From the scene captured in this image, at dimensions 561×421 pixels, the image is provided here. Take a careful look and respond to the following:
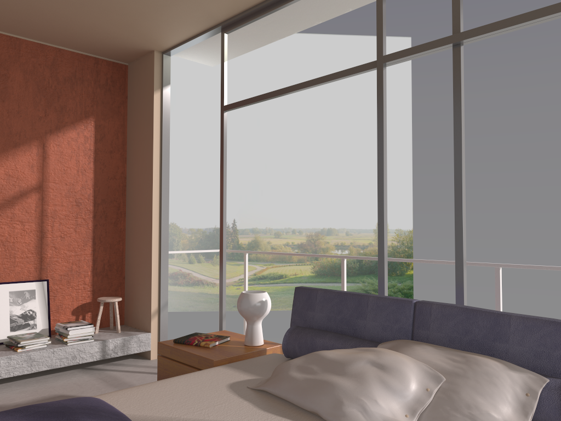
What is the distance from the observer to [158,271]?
16.3ft

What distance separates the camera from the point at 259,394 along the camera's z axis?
2190 millimetres

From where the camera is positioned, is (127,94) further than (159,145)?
Yes

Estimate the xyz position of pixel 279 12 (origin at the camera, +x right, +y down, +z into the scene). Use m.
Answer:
(-0.01, -1.69, 4.14)

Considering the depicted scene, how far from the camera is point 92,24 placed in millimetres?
4390

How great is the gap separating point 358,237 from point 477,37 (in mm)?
19871

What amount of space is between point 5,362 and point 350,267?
19.1 metres

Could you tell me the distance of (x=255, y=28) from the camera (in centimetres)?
446

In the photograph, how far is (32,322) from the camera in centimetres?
459

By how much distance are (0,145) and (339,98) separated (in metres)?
19.3

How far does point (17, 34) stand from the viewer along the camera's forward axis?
181 inches

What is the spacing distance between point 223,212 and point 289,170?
17.9 m

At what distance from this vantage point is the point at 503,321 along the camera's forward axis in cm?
211

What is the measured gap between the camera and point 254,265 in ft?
71.7

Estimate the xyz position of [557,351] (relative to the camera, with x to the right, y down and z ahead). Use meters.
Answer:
(1.11, 0.56, 1.94)

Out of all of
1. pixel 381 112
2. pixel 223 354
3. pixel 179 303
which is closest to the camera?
pixel 223 354

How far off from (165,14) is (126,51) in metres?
1.07

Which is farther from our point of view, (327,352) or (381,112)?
(381,112)

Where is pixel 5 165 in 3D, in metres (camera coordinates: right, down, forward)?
(-2.57, -0.42, 4.54)

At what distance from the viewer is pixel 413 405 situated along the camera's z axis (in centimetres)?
185

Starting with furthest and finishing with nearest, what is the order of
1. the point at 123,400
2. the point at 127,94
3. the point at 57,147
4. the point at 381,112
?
the point at 127,94
the point at 57,147
the point at 381,112
the point at 123,400

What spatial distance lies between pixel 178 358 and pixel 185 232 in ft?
62.3

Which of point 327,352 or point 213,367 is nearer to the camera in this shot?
point 327,352
